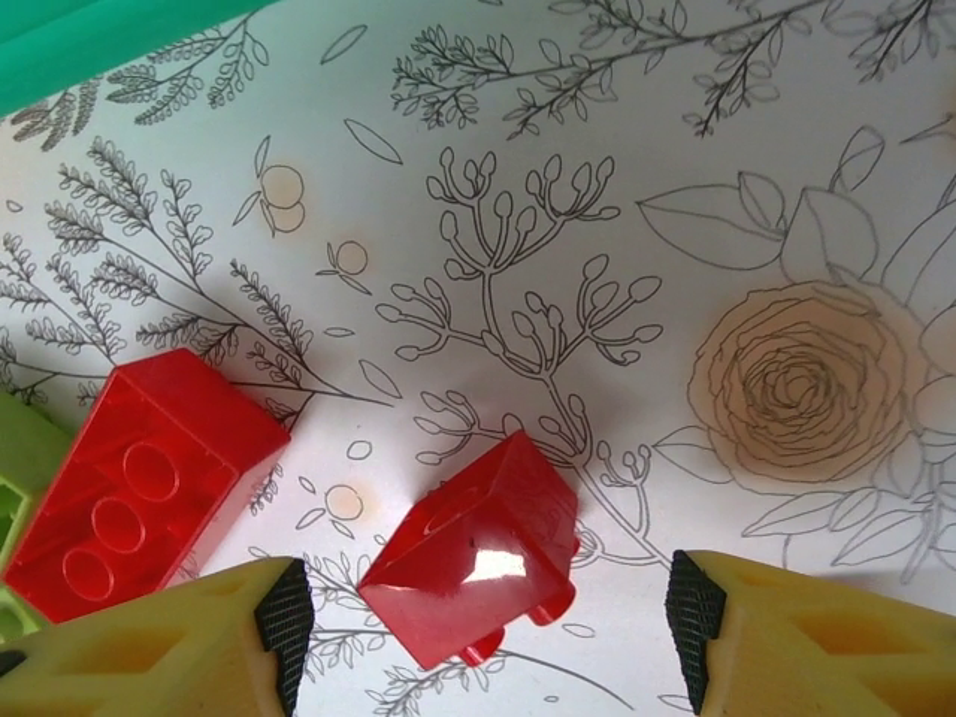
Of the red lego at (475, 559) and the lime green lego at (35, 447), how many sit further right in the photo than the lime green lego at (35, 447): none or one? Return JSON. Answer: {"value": "one"}
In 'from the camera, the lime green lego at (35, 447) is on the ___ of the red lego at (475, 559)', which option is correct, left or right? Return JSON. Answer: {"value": "left"}
